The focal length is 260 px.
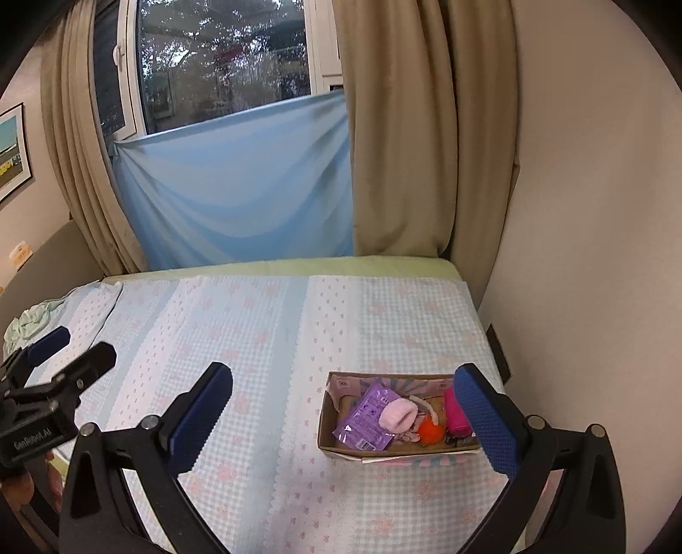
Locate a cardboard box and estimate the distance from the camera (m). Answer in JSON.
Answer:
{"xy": [325, 431], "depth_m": 0.456}

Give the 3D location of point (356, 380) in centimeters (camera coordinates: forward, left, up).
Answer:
(53.4, -3.5, -19.0)

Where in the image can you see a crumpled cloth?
[30,320]

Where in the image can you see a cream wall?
(597,256)

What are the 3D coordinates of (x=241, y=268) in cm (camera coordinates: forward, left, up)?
(101.1, 40.2, 9.4)

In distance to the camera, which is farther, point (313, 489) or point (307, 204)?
point (307, 204)

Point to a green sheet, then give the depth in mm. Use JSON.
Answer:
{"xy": [277, 266], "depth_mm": 993}

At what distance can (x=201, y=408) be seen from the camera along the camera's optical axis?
0.079 m

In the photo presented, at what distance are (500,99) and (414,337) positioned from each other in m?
0.793

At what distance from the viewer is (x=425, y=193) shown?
2.553ft

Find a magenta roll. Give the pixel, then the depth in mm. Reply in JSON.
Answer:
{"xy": [454, 416], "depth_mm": 423}

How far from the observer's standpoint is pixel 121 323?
2.701 ft

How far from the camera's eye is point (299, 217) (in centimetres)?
113.5

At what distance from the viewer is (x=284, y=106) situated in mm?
816

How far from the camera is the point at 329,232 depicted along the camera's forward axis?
1177mm

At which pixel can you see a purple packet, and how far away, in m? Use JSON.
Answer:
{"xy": [365, 422], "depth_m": 0.474}

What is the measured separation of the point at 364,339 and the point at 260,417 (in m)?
0.346

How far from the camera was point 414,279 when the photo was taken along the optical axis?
0.866 metres

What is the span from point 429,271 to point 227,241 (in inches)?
37.80

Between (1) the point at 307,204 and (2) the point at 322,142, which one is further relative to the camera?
(1) the point at 307,204

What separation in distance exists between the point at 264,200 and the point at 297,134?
330 mm

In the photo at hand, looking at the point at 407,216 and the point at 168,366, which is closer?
the point at 168,366

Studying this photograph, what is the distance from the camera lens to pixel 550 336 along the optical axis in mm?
540
